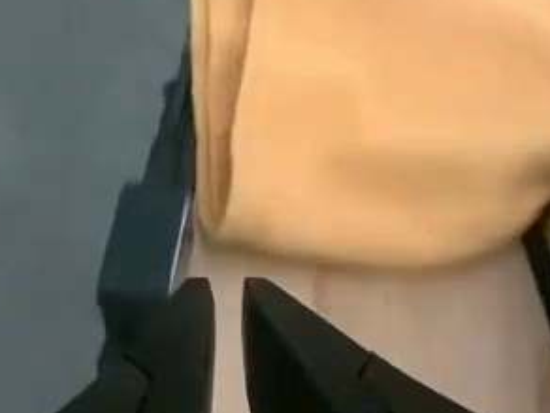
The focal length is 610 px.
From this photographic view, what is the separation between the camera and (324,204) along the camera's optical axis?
263 mm

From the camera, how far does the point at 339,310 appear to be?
263mm

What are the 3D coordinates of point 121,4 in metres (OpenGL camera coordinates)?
(-0.342, 0.450, -1.326)

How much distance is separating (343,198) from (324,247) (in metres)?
0.02

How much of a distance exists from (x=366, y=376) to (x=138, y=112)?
1194 mm

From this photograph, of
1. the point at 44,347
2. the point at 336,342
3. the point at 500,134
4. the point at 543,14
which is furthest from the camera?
the point at 44,347

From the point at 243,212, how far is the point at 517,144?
0.12m

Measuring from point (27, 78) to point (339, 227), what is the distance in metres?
1.13

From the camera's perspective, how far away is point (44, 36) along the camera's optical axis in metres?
1.27

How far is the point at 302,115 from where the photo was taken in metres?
0.28

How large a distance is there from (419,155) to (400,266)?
50 millimetres

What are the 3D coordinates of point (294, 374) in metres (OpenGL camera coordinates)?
(0.002, -0.022, -0.081)

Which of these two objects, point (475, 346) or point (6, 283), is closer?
point (475, 346)

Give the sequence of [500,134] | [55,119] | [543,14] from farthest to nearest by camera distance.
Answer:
[55,119] > [543,14] > [500,134]

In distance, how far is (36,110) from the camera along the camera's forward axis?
1.19m

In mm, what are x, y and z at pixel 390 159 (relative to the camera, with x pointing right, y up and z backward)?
(49, 21, -279)

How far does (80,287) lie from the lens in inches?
41.05

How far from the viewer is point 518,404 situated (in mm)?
257

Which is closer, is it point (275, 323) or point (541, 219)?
point (275, 323)

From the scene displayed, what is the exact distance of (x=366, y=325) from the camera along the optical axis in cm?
26.2

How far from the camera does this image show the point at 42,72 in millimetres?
1227

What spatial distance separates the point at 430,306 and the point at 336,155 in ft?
0.24
